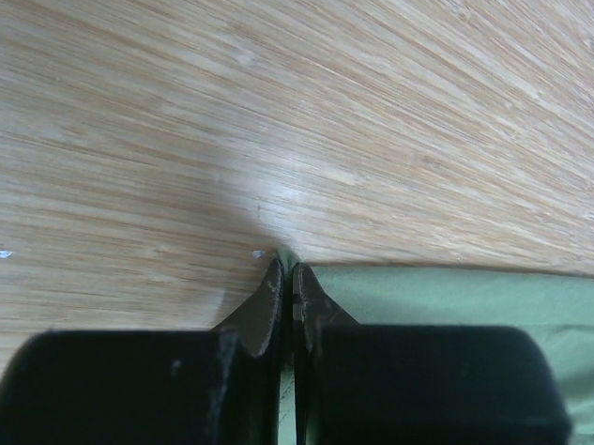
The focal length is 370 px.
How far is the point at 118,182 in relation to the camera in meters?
0.118

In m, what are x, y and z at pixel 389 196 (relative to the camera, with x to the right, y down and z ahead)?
(0.042, -0.012, 0.166)

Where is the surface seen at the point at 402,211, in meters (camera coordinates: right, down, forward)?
(0.049, -0.005, 0.172)

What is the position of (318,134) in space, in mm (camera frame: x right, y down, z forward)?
(8, -34, 142)

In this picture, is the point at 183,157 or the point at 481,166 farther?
the point at 481,166

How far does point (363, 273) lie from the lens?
173 mm

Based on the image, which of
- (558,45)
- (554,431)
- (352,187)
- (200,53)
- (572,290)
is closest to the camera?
(554,431)

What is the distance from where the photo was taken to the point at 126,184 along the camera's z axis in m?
0.119

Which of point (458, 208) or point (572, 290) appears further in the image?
point (572, 290)

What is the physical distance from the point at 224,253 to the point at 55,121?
69 mm

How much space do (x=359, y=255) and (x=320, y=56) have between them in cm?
8.6

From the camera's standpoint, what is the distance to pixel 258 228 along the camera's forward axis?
0.144 meters

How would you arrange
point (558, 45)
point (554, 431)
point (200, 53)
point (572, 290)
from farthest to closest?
point (572, 290)
point (558, 45)
point (200, 53)
point (554, 431)

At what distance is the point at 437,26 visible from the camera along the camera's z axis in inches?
5.85

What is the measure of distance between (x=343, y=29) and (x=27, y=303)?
0.142 meters

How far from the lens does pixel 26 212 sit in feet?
0.362

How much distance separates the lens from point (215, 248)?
5.47 inches

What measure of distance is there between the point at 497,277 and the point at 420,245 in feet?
0.231

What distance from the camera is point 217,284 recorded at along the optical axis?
5.68 inches

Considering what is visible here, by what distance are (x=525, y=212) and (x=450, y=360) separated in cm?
21.5

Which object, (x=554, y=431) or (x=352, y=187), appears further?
(x=352, y=187)

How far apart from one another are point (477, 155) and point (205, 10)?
0.456 feet

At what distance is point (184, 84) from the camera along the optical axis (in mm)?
117
